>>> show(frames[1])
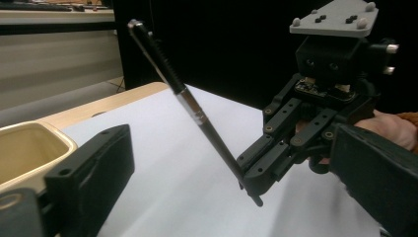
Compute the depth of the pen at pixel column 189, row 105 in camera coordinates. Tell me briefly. 0.087 meters.
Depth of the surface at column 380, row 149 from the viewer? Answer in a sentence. It's 0.062 meters away.
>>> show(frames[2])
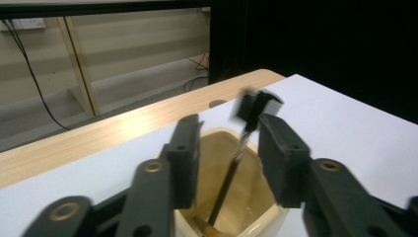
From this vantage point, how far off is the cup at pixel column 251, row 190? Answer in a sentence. It's 0.182 meters away.
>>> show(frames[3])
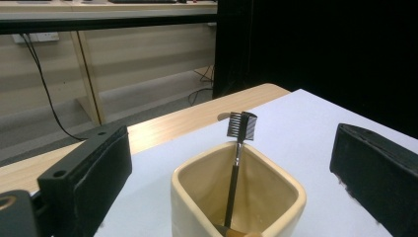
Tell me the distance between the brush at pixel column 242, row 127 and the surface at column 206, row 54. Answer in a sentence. It's about 1.683 meters.
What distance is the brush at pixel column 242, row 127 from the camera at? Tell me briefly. About 0.188 meters from the camera.
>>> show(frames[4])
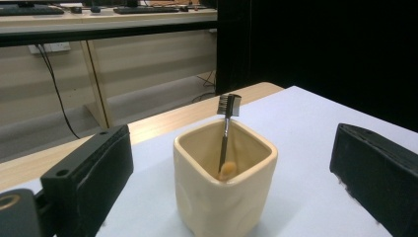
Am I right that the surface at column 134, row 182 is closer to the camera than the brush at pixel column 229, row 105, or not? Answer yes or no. No.
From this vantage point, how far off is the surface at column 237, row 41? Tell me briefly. Approximately 1.378 meters.
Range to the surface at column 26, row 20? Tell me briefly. About 0.975 meters from the camera.
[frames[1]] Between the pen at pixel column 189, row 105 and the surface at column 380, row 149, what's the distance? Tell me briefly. Roughly 0.065 meters.
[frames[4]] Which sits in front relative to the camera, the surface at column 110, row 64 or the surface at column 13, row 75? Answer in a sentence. Pretty sure it's the surface at column 13, row 75.
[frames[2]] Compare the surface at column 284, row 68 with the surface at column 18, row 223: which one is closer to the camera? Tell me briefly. Should be the surface at column 18, row 223.
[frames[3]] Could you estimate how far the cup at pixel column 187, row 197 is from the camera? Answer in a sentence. Its depth is about 0.146 meters.
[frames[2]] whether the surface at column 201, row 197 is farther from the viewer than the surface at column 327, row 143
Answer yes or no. No.
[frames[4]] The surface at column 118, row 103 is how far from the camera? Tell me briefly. Maybe 1.715 meters.
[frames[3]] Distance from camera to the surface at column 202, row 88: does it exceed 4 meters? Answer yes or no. No.
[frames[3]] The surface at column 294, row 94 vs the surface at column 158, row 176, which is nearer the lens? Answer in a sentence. That's the surface at column 158, row 176.
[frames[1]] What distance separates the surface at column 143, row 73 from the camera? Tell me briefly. 1.447 meters.
